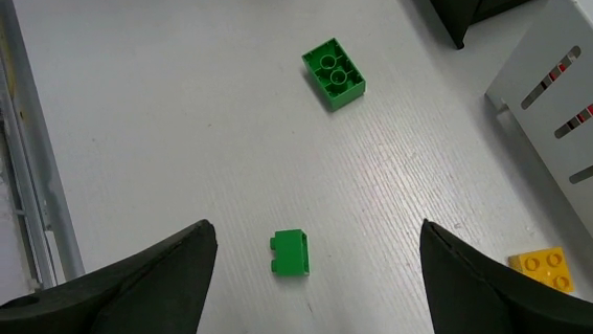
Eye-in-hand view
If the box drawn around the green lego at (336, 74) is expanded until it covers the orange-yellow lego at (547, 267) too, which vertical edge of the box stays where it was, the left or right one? left
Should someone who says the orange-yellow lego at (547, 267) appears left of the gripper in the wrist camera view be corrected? yes
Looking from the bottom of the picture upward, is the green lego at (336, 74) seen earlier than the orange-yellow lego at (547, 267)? no
